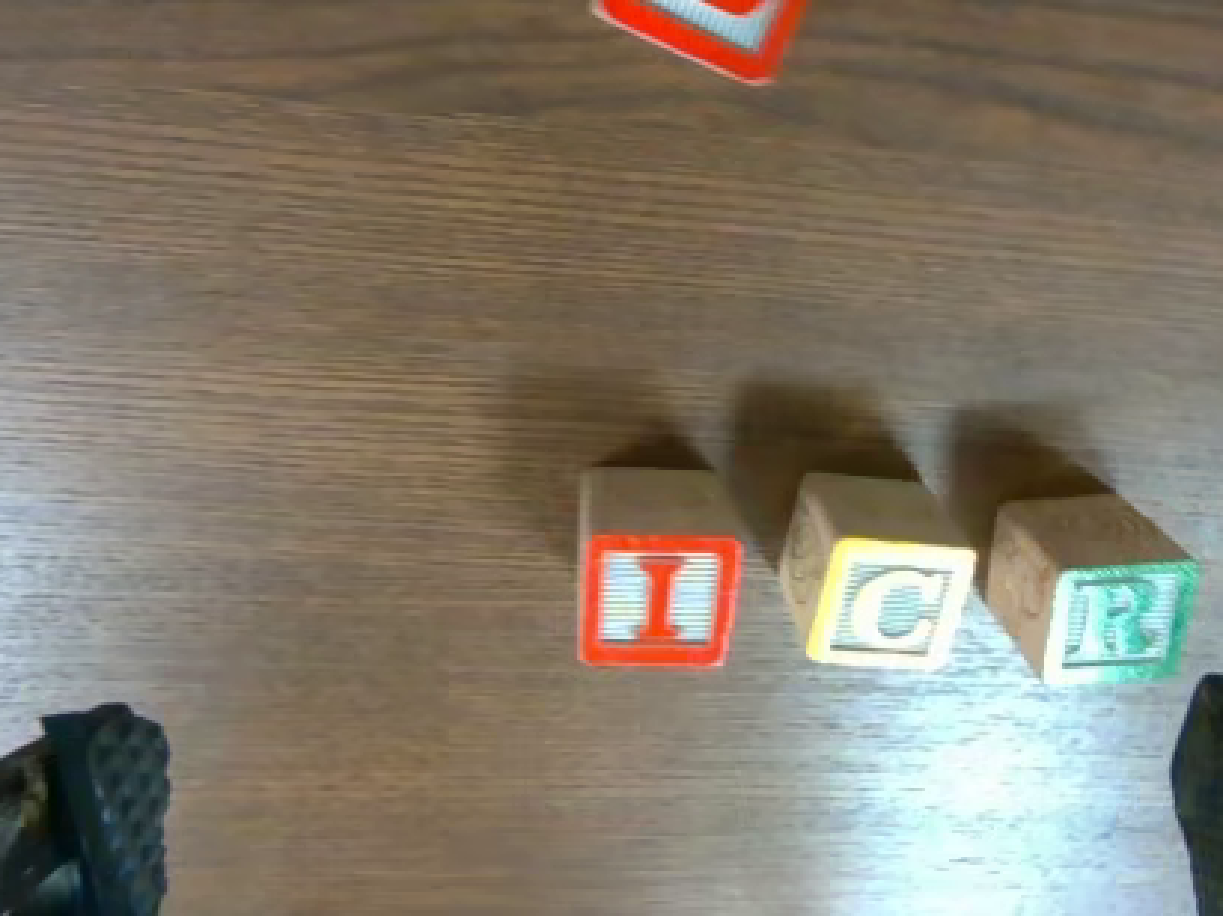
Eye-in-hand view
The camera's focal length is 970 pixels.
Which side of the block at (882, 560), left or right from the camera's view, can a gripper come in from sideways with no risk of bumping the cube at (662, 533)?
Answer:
Right
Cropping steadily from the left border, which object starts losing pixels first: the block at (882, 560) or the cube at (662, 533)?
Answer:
The cube
